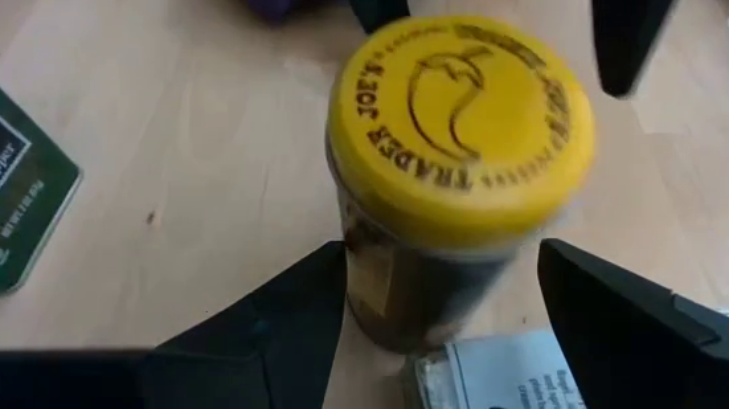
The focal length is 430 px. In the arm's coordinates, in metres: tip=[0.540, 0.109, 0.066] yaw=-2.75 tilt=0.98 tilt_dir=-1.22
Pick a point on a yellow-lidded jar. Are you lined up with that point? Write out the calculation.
Yellow-lidded jar: at (461, 129)
Spot straight below the gripper: (440, 259)
Offset right in the image ≈ -0.002 m
Offset up in the image ≈ 0.003 m
Image right, in the arm's axes = (cos(yaw), sin(yaw)) = (cos(-2.75), sin(-2.75)) = (-0.924, -0.382)
Image up, in the arm's axes = (-sin(yaw), cos(yaw)) = (0.382, -0.924)
Move = offset right × image right + offset up × image up = -0.002 × (-0.924, -0.382) + 0.003 × (0.382, -0.924) = (0.003, -0.002) m
New position = tip + move = (0.540, 0.109) + (0.003, -0.002) = (0.543, 0.107) m
Distance to move = √(0.003² + (-0.002)²) = 0.004 m
Lined up (within 0.02 m)? 0.004 < 0.02, so yes
